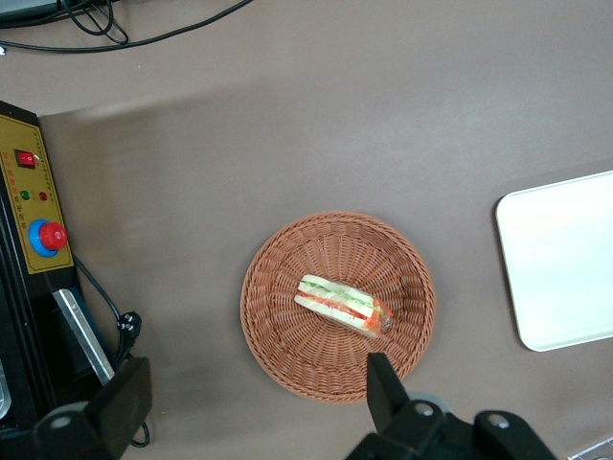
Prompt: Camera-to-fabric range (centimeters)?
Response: I don't see the fabric anywhere in the frame.

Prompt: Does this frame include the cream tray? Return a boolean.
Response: True

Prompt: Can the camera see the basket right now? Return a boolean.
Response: True

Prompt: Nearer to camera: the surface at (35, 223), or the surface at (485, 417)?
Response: The surface at (485, 417)

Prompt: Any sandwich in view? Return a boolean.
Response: True

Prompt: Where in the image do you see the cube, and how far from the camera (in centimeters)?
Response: I can't find the cube in this picture.

